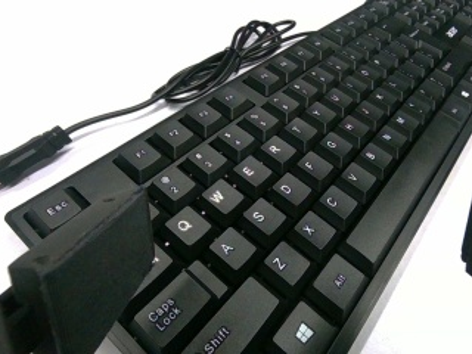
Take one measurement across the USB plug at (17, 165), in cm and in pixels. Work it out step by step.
Real size ≈ 1.2 cm
Opposite edges: (10, 152), (23, 175)
Apparent size = √((23 − 10)² + (175 − 152)²) = 26 px
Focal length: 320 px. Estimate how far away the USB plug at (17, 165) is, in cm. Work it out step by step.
Depth = focal length × real size ÷ apparent size = 320 × 1.2 ÷ 26 = 14.8 cm
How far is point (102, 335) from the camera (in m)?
0.067
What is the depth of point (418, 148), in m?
0.174
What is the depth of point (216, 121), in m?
0.161
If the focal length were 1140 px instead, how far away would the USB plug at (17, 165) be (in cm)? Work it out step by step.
Depth = focal length × real size ÷ apparent size = 1140 × 1.2 ÷ 26 = 52.6 cm
